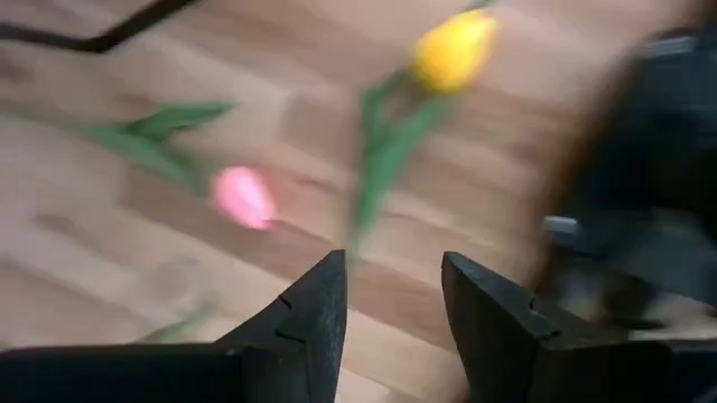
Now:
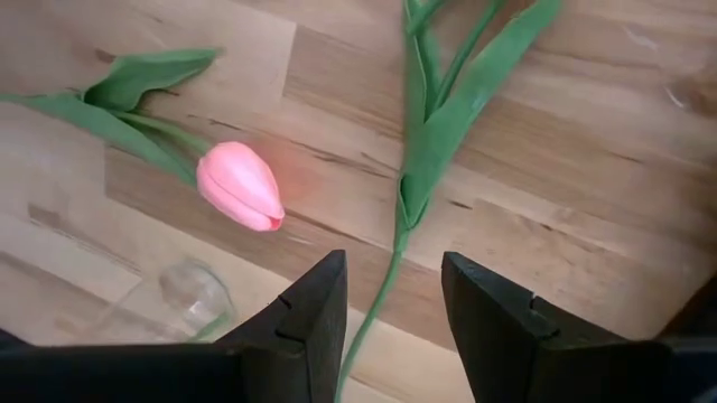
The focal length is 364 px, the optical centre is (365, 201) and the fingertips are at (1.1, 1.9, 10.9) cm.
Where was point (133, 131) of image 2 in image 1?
[161, 155]
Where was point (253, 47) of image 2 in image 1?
[259, 104]
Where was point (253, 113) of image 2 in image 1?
[254, 148]
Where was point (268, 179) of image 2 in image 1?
[264, 193]
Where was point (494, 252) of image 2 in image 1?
[413, 248]
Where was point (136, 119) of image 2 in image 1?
[163, 146]
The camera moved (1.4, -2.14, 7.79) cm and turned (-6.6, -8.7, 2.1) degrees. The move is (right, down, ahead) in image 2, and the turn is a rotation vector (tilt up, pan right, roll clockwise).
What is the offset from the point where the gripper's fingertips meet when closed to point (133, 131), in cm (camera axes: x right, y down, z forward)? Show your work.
In image 1: (161, 155)
Lens distortion: small
Without the rotation = (161, 155) rotated by (6.6, 8.7, -2.1) degrees = (223, 123)
Disparity in x = 223 - 133 = 90 px
Pixels from centre = 223 - 365 = -142 px
Depth = (focal length * move right - pixels from centre * move ahead) / disparity = (364 * 1.4 - (-142) * 7.79) / 90 = (509.6 - (-1106.18)) / 90 = 1615.78 / 90 = 18.0 cm
Right of the camera = (x - centre x) * depth / focal length = (133 - 365) * 18.0 / 364 = -11.5 cm
Down from the camera = (y - centre y) * depth / focal length = (131 - 201) * 18.0 / 364 = -3.5 cm
Offset = (right, down, depth) - fingertips = (-11.5, -3.5, 18.0) - (1.1, 1.9, 10.9) = (-12.6, -5.4, 7.1) cm
Between the fingers? no
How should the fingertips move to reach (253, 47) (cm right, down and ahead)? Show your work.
In image 1: (259, 104)
Lens distortion: small
Without the rotation = (259, 104) rotated by (6.6, 8.7, -2.1) degrees = (310, 65)
Disparity in x = 310 - 253 = 57 px
Pixels from centre = 310 - 365 = -55 px
Depth = (focal length * move right - pixels from centre * move ahead) / disparity = (364 * 1.4 - (-55) * 7.79) / 57 = (509.6 - (-428.45)) / 57 = 938.05 / 57 = 16.5 cm
Right of the camera = (x - centre x) * depth / focal length = (253 - 365) * 16.5 / 364 = -5.1 cm
Down from the camera = (y - centre y) * depth / focal length = (47 - 201) * 16.5 / 364 = -7.0 cm
Offset = (right, down, depth) - fingertips = (-5.1, -7.0, 16.5) - (1.1, 1.9, 10.9) = (-6.2, -8.9, 5.6) cm
Between the fingers? no
